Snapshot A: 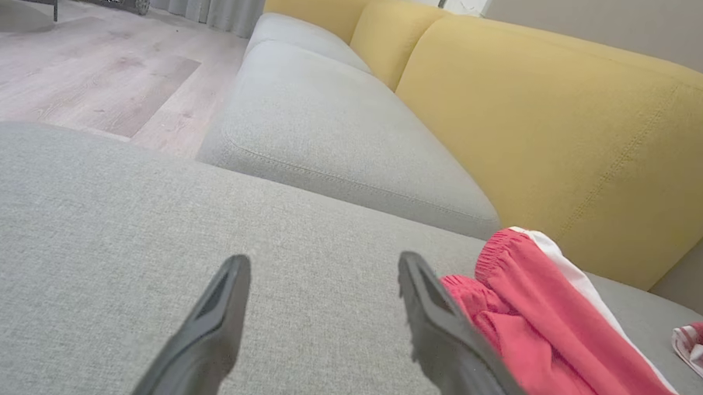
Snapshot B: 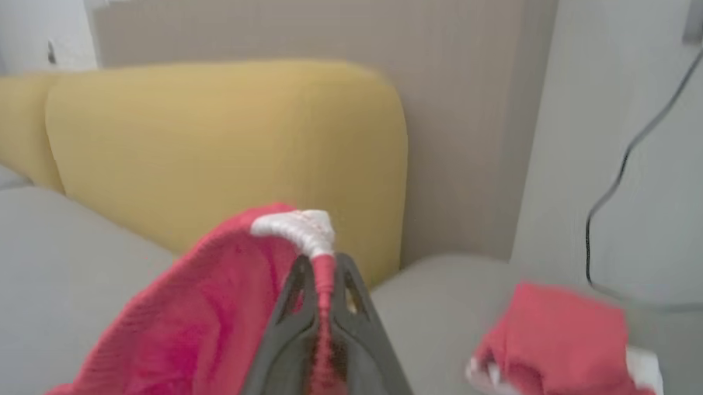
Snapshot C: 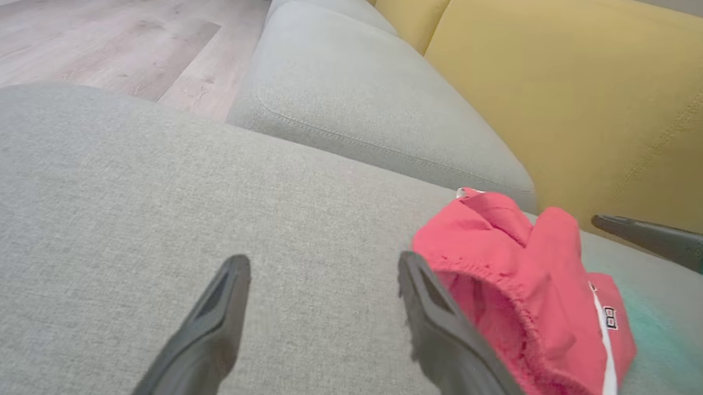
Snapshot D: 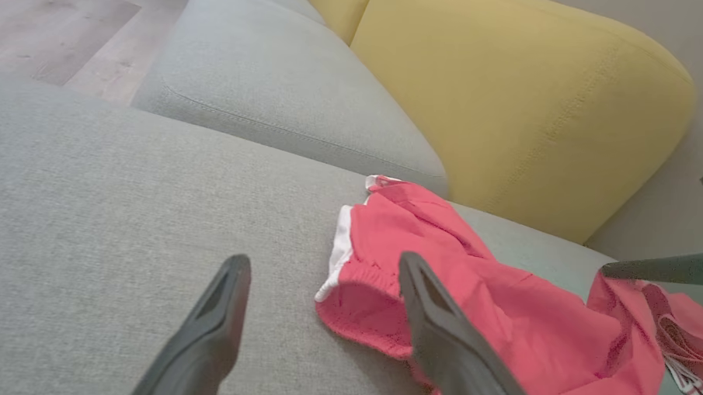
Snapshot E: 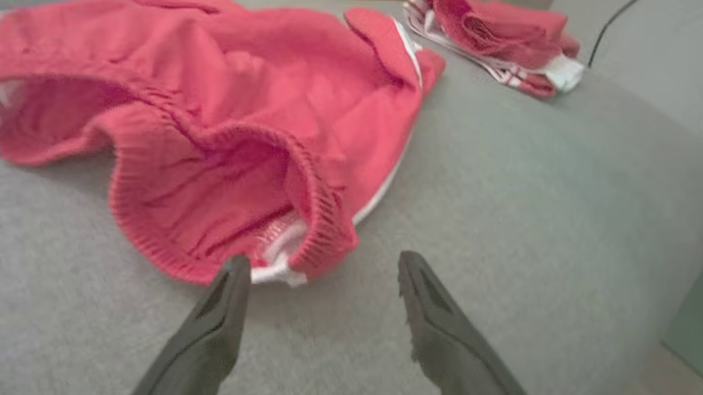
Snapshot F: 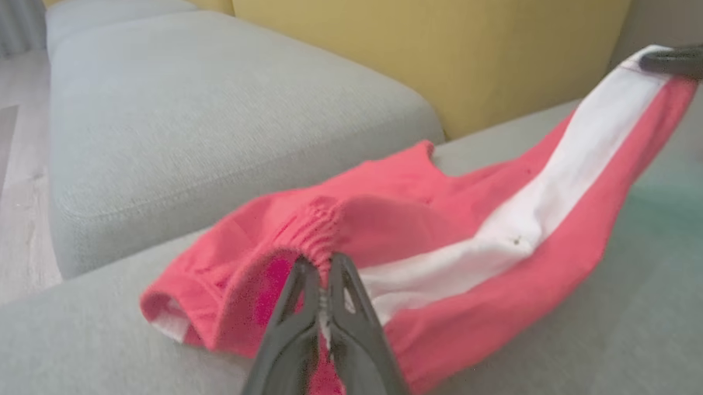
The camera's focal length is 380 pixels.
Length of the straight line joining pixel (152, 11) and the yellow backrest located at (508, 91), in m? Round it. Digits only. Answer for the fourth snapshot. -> 1.99
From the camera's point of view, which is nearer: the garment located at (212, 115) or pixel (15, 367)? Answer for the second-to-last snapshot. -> pixel (15, 367)
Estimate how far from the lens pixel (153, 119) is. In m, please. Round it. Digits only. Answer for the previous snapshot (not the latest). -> 0.14
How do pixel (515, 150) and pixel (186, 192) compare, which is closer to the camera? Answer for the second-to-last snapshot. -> pixel (186, 192)
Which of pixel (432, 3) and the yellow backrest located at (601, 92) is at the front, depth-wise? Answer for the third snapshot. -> yellow backrest located at (601, 92)
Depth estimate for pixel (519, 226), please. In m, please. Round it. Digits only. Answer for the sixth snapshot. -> 0.21
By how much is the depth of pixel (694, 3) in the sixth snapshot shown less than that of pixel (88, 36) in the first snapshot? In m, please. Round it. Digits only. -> 1.26
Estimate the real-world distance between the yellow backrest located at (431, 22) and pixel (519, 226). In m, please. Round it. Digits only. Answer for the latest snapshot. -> 0.50
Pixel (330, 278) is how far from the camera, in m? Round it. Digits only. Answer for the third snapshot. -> 0.24
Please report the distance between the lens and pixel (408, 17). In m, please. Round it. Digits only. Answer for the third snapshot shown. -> 1.82
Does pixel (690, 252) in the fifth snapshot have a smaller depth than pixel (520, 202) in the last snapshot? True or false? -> false
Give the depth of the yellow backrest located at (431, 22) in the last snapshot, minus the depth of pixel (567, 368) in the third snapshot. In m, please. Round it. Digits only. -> 0.40
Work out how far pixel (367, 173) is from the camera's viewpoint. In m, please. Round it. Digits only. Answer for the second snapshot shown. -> 0.62
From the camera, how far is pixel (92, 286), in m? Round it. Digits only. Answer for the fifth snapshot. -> 0.13
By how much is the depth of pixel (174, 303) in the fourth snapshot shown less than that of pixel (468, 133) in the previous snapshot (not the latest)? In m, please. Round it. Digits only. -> 0.09
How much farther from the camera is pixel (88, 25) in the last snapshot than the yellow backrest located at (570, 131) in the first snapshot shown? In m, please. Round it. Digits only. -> 0.51
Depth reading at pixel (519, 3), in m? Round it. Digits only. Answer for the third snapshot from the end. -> 0.83
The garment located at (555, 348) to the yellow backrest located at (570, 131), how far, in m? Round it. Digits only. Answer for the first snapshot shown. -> 0.57
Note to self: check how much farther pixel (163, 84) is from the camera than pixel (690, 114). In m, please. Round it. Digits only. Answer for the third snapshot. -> 0.69
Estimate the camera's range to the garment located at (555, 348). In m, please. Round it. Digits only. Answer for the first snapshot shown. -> 0.25
